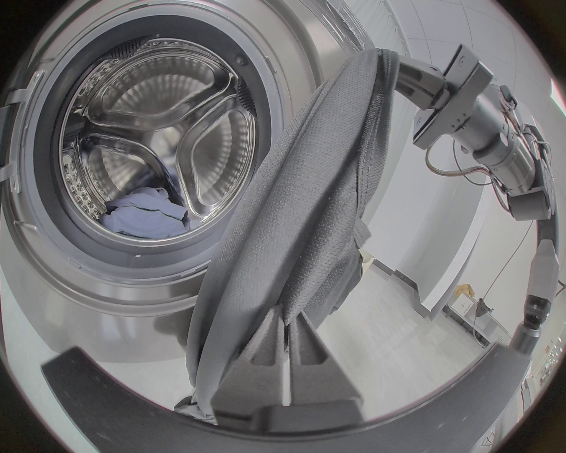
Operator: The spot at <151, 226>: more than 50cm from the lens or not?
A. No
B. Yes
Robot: A
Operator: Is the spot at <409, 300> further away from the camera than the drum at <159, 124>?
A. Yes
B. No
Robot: A
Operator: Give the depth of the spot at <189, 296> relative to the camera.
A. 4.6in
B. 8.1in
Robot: B
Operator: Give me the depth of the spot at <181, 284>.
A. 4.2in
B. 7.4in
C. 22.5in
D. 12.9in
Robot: B
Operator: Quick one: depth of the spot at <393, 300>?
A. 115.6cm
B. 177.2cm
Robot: A
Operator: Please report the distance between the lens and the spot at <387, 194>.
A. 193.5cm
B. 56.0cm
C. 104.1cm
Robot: A
